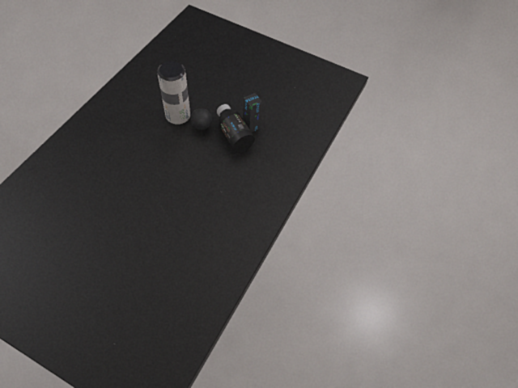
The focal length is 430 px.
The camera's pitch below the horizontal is 59 deg.
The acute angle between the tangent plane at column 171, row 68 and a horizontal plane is 0 deg.
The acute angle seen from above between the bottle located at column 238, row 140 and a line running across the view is 62 deg.
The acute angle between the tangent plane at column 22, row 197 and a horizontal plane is 0 deg.
